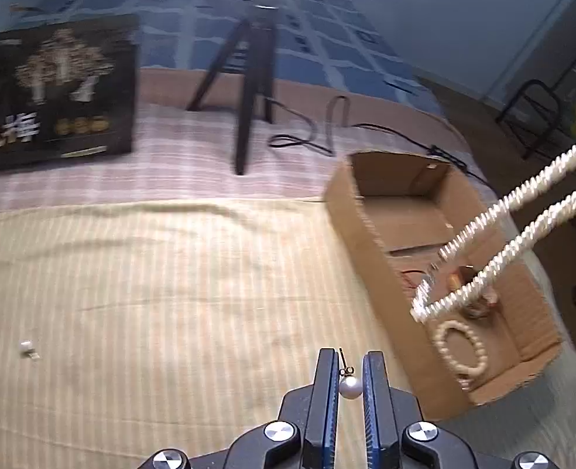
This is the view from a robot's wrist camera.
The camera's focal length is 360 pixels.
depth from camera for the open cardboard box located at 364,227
About 0.302 m.

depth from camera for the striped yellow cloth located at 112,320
About 0.249 m.

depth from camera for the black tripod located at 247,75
About 0.345 m.

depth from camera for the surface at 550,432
About 0.274 m.

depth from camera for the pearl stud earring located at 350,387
About 0.114 m.

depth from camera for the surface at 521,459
About 0.055 m.

